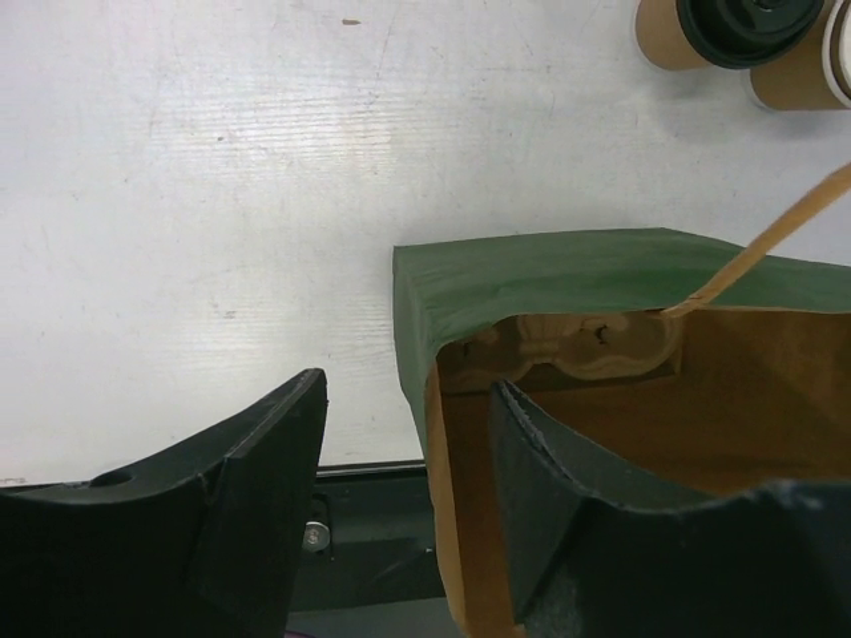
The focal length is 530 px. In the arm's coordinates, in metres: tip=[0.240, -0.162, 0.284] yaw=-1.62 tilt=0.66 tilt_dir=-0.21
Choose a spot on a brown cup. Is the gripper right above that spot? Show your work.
Brown cup: at (805, 80)
Spot straight below the gripper: (379, 266)
Gap right in the image: about 0.277 m
Gap up in the image: about 0.129 m
Image right, in the arm's axes = (cos(yaw), sin(yaw)) = (cos(-1.62), sin(-1.62)) = (-0.049, -0.999)
Image up, in the arm's axes = (-sin(yaw), cos(yaw)) = (0.999, -0.049)
Move = gap right * image right + gap up * image up = 0.277 * (-0.049, -0.999) + 0.129 * (0.999, -0.049) = (0.115, -0.283) m
New position = tip + move = (0.240, -0.162) + (0.115, -0.283) = (0.355, -0.445) m
Length of the move = sqrt(0.115^2 + (-0.283)^2) = 0.305 m
Lined up (within 0.02 m)? 0.305 >= 0.02, so no
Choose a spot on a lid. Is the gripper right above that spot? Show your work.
Lid: at (739, 33)
Spot straight below the gripper: (379, 266)
Gap right in the image: about 0.203 m
Gap up in the image: about 0.144 m
Image right, in the arm's axes = (cos(yaw), sin(yaw)) = (cos(-1.62), sin(-1.62)) = (-0.049, -0.999)
Image up, in the arm's axes = (-sin(yaw), cos(yaw)) = (0.999, -0.049)
Move = gap right * image right + gap up * image up = 0.203 * (-0.049, -0.999) + 0.144 * (0.999, -0.049) = (0.134, -0.210) m
New position = tip + move = (0.240, -0.162) + (0.134, -0.210) = (0.374, -0.372) m
Length of the move = sqrt(0.134^2 + (-0.210)^2) = 0.249 m
Lined up (within 0.02 m)? 0.249 >= 0.02, so no
